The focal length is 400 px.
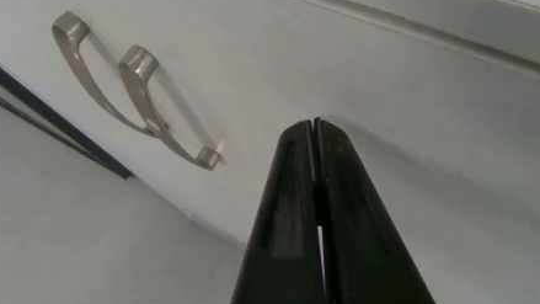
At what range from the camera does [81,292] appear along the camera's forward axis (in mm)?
1019

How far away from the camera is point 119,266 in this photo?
3.385 feet

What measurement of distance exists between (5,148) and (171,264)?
0.65 meters

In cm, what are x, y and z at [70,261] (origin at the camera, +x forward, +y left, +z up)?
(105.5, 51.6, -28.5)

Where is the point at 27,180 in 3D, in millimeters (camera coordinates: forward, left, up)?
(1165, 690, -81)

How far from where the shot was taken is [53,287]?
1034 millimetres

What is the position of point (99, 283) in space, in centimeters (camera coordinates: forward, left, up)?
(102.1, 42.9, -33.2)

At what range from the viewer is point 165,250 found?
1.03 metres

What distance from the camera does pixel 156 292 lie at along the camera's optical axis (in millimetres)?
995

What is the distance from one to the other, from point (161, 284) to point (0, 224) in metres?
0.51

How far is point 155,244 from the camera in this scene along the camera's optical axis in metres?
1.04

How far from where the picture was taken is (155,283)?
1003 mm

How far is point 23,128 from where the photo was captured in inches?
48.62

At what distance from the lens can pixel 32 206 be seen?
1131mm
